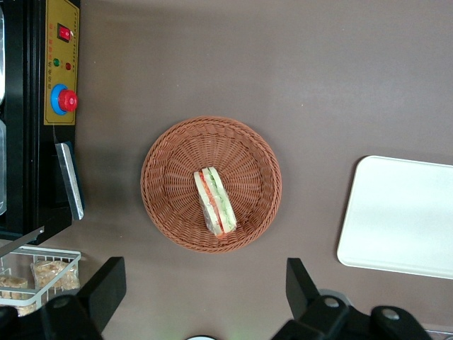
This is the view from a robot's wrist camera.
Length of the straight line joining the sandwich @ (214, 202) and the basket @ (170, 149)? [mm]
153
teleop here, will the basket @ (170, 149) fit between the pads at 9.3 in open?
Nope.
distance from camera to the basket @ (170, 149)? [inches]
23.2
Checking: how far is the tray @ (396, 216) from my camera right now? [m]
0.620
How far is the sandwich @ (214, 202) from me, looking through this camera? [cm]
54.4
